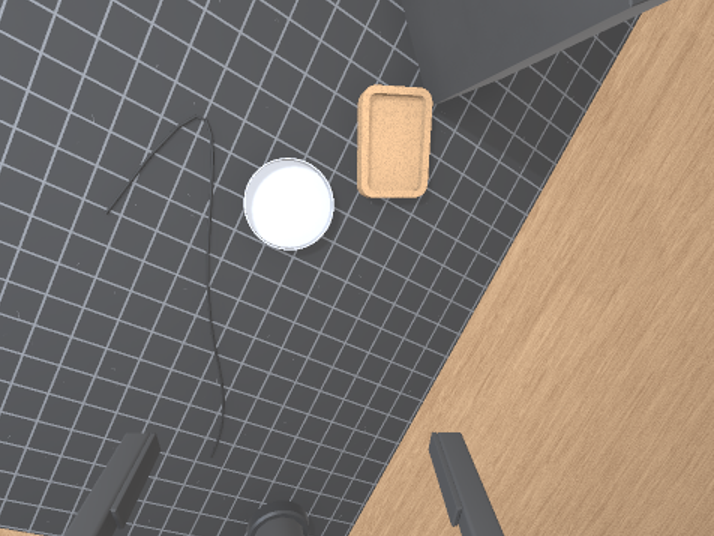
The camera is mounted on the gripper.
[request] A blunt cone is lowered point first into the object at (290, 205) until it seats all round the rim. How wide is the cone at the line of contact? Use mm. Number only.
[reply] 100
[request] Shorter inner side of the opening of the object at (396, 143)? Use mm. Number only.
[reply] 68
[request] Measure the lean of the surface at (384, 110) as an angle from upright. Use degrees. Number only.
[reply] 90
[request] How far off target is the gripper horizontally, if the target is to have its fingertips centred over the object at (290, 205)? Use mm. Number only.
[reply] 83
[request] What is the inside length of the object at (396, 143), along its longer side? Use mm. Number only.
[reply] 105
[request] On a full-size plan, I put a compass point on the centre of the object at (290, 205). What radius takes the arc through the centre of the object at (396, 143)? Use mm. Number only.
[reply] 143
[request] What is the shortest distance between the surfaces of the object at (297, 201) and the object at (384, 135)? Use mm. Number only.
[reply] 35
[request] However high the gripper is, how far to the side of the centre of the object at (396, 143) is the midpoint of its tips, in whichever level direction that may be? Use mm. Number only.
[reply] 214
